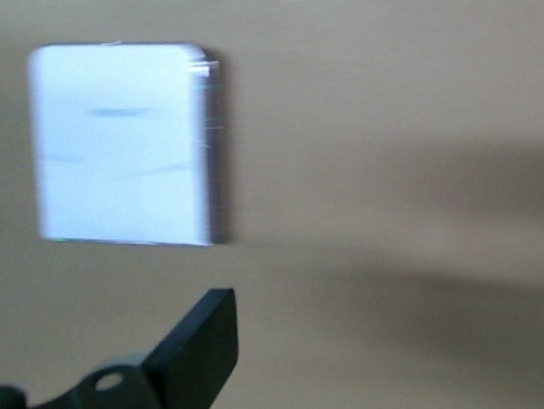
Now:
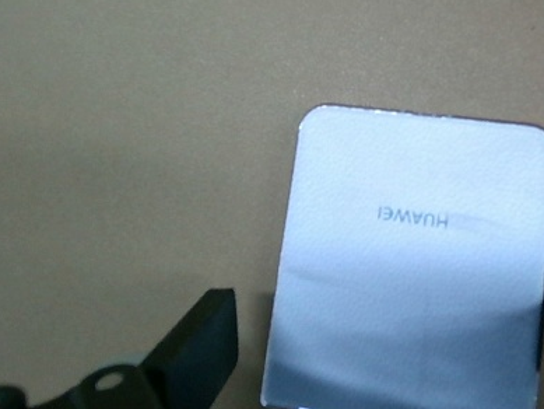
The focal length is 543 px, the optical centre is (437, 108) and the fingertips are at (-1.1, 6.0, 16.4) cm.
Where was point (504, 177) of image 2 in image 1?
[162, 80]
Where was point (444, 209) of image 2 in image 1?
[127, 105]
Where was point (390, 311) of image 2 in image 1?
[106, 173]
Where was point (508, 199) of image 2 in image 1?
[166, 94]
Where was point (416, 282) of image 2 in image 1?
[118, 153]
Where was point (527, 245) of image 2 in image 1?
[182, 122]
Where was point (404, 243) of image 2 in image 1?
[107, 129]
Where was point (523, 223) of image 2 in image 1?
[177, 108]
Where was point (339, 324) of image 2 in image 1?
[78, 184]
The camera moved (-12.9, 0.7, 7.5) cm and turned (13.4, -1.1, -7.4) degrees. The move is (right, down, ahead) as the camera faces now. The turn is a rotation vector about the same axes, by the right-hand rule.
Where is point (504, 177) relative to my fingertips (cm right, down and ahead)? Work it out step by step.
In image 1: (162, 80)
Lens distortion: small
With the camera's turn undone = (162, 80) rotated by (-13.4, 1.1, 7.4) degrees = (171, 173)
Disparity in x = 171 - 504 = -333 px
Pixels from centre = 171 - 437 = -266 px
Depth = (focal length * move right - pixels from centre * move ahead) / disparity = (543 * (-12.9) - (-266) * 7.5) / (-333) = (-7004.7 - (-1995)) / (-333) = -5009.7 / (-333) = 15.0 cm
Right of the camera = (x - centre x) * depth / focal length = (504 - 437) * 15.0 / 543 = 1.9 cm
Down from the camera = (y - centre y) * depth / focal length = (177 - 108) * 15.0 / 543 = 1.9 cm
From the fingertips = (right, down, depth) - fingertips = (1.9, 1.9, 15.0) - (-1.1, 6.0, 16.4) = (3.0, -4.1, -1.4) cm
Between the fingers? no
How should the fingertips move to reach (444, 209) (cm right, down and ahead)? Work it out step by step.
In image 1: (127, 105)
Lens distortion: small
With the camera's turn undone = (127, 105) rotated by (-13.4, 1.1, 7.4) degrees = (130, 193)
Disparity in x = 130 - 444 = -314 px
Pixels from centre = 130 - 437 = -307 px
Depth = (focal length * move right - pixels from centre * move ahead) / disparity = (543 * (-12.9) - (-307) * 7.5) / (-314) = (-7004.7 - (-2302.5)) / (-314) = -4702.2 / (-314) = 15.0 cm
Right of the camera = (x - centre x) * depth / focal length = (444 - 437) * 15.0 / 543 = 0.2 cm
Down from the camera = (y - centre y) * depth / focal length = (209 - 108) * 15.0 / 543 = 2.8 cm
From the fingertips = (right, down, depth) - fingertips = (0.2, 2.8, 15.0) - (-1.1, 6.0, 16.4) = (1.3, -3.2, -1.4) cm
Between the fingers? no
